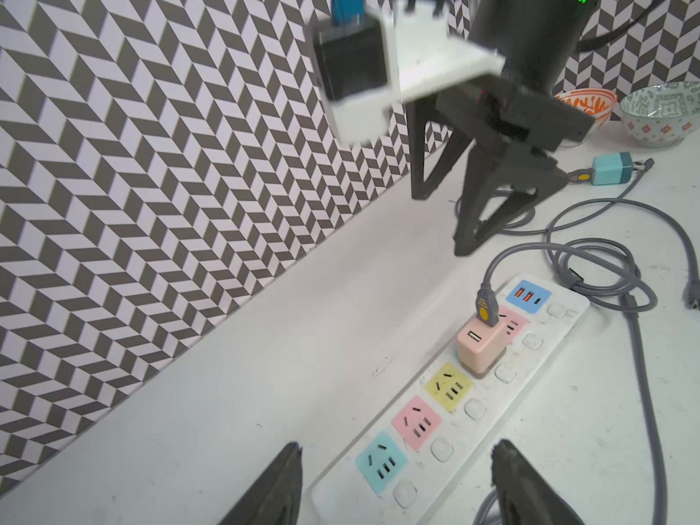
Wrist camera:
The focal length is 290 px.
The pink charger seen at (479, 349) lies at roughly 24 cm from the camera.
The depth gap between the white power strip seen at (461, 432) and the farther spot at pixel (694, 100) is 16 cm.
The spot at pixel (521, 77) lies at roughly 15 cm from the camera.
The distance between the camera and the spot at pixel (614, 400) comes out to 22 cm.
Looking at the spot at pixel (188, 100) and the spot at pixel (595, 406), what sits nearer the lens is the spot at pixel (595, 406).
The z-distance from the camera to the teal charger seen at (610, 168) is 39 cm.
